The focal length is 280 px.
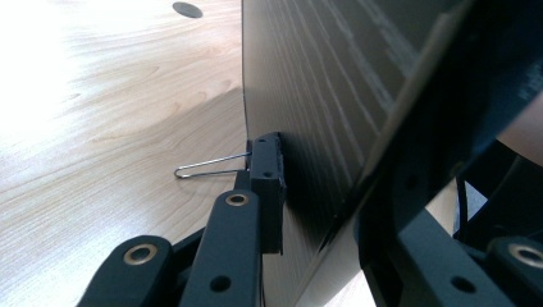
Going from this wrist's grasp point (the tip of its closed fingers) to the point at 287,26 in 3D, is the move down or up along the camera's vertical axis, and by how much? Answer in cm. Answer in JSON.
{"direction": "up", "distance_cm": 4.9}

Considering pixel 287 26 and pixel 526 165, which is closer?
pixel 287 26

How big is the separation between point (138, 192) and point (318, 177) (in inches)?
8.01

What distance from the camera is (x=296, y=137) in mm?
92

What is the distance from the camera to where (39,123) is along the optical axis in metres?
0.237

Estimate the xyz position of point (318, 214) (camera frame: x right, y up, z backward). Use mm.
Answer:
(12, -16, -72)

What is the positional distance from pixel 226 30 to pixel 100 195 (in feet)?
1.140

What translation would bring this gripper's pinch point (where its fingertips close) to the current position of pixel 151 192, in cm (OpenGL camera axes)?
(-11.2, -3.1, -12.5)

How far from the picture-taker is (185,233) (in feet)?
0.738

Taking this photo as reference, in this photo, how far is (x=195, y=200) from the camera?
24.7 centimetres

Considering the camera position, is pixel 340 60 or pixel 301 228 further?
pixel 301 228

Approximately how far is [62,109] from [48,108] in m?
0.010

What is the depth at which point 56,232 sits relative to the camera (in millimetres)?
192

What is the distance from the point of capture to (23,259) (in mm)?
176

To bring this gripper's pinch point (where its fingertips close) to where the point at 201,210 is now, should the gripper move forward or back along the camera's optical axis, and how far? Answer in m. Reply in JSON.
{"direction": "forward", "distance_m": 0.132}

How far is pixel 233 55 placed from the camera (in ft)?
1.383

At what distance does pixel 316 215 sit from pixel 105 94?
28.9 centimetres

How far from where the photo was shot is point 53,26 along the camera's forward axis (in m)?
0.318

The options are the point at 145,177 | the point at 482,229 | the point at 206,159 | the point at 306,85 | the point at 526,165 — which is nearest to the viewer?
the point at 306,85

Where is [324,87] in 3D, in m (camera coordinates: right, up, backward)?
(0.013, 0.016, -0.067)

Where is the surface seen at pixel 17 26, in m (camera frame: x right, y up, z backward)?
(-0.273, 0.137, -0.297)

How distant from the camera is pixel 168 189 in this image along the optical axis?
0.243 m

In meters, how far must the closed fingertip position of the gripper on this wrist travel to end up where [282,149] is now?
0.013

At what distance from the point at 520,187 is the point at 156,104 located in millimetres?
471

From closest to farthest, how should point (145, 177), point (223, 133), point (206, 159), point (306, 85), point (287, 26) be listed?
point (306, 85) < point (287, 26) < point (145, 177) < point (206, 159) < point (223, 133)

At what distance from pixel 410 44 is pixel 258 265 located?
4.8cm

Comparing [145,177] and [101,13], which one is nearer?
[145,177]
